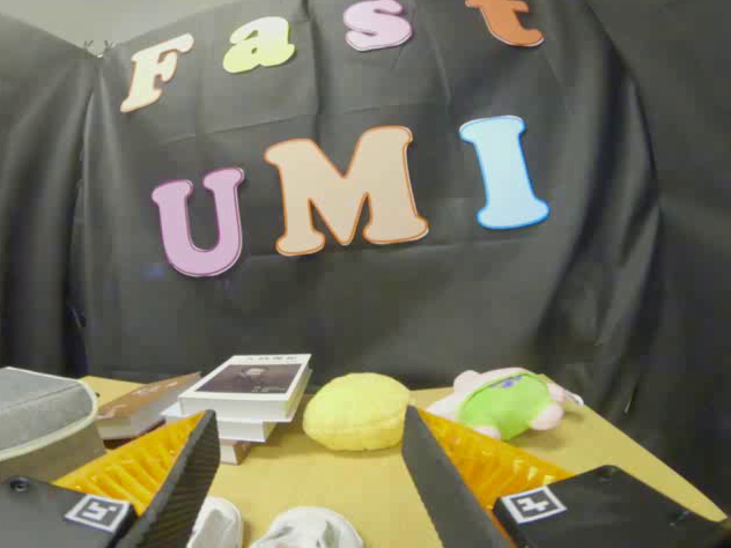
Camera-to-spot at pixel column 148, row 42 range? Use millimeters. Reply in plain English.

The spot at pixel column 148, row 42 sits about 1021 mm away.

I'd like the distance from the camera to the spot at pixel column 376, row 308. Use millimeters. Reply in plain English.

It's roughly 948 mm from the lens.

Tell me the distance from the camera to the spot at pixel column 235, row 398. Use millimeters. Reply in plain English.

499 mm or so.

What is the depth value of the spot at pixel column 371, row 377? Use millimeters. Reply in plain English.

About 582 mm.

Is the spot at pixel column 529, row 274 in excess of 300 mm from the lens? True or false?

true

At what distance from the camera does the spot at pixel column 441, row 149 appear? Use millimeters. Reply in plain English.

903 mm, roughly.

How far is the spot at pixel column 371, row 377 located from the spot at pixel column 230, row 150? Use millimeters. Reply in plain English.

They're about 820 mm apart.

